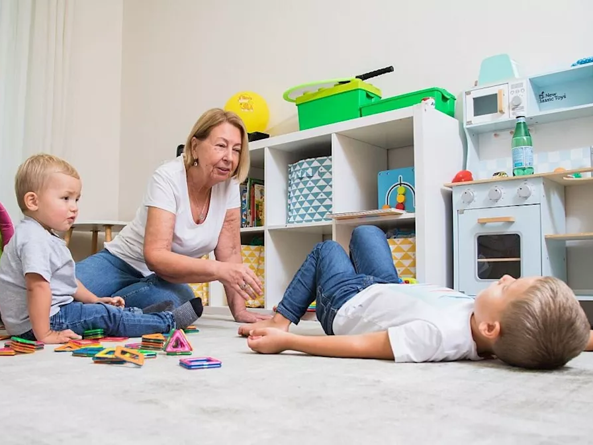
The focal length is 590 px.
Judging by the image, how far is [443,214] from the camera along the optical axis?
2.47 metres

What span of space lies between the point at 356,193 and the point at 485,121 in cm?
64

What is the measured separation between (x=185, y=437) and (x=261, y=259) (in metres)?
2.39

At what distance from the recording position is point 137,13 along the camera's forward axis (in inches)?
174

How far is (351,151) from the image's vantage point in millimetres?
2754

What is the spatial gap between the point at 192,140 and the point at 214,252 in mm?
541

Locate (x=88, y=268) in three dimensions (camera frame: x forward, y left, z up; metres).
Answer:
(2.07, 0.75, -0.17)

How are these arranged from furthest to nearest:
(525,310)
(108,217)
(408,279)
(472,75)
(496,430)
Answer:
(108,217) → (472,75) → (408,279) → (525,310) → (496,430)

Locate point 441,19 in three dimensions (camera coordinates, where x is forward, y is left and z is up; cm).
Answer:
(281, -67, 95)

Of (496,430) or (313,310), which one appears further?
(313,310)

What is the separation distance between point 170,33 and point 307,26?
128 centimetres

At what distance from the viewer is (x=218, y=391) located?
38.2 inches

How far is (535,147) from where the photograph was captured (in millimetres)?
2522

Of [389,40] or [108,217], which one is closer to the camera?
[389,40]

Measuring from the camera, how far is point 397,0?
2.97 m

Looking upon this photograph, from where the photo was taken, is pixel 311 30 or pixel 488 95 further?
pixel 311 30

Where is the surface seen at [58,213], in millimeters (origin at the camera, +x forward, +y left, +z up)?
(1702, 707, 27)

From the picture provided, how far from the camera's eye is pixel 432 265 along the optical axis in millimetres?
2357

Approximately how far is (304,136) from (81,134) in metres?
2.11

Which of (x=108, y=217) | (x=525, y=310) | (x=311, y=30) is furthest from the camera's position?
(x=108, y=217)

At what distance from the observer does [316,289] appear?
178 centimetres

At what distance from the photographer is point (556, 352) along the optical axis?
116 centimetres

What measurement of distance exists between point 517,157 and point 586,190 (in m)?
0.31
